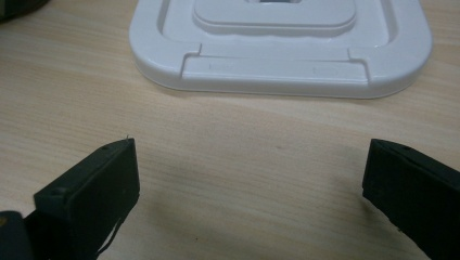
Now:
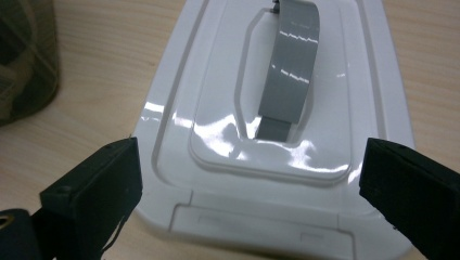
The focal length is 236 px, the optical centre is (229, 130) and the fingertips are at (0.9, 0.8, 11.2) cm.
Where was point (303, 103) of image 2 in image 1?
out of view
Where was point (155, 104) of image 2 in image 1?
out of view
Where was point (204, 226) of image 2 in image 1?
[216, 72]
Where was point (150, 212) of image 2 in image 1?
[159, 61]
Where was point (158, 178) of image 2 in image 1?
[165, 38]
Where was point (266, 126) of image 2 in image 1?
out of view
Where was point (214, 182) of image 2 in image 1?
[221, 41]
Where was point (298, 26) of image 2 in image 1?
out of view
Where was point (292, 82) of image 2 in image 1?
out of view
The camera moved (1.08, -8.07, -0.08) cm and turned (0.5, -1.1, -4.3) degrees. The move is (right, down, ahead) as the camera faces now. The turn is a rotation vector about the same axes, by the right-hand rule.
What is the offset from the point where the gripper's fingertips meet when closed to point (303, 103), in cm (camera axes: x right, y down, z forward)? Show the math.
Match in image 1: out of view, so can't triangulate
Estimated depth ≈ 13.3 cm
Right of the camera = (x - centre x) * depth / focal length = (303 - 229) * 13.3 / 236 = 4.2 cm
Down from the camera = (y - centre y) * depth / focal length = (103 - 130) * 13.3 / 236 = -1.5 cm
Offset = (right, down, depth) - fingertips = (4.2, -1.5, 13.3) - (0.9, 0.8, 11.2) = (3.3, -2.3, 2.1) cm
Between the fingers? no
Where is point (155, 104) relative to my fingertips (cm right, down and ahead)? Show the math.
Match in image 1: out of view, so can't triangulate
Estimated depth ≈ 15.9 cm
Right of the camera = (x - centre x) * depth / focal length = (155 - 229) * 15.9 / 236 = -5.0 cm
Down from the camera = (y - centre y) * depth / focal length = (104 - 130) * 15.9 / 236 = -1.8 cm
Offset = (right, down, depth) - fingertips = (-5.0, -1.8, 15.9) - (0.9, 0.8, 11.2) = (-5.9, -2.6, 4.7) cm
Between the fingers? no
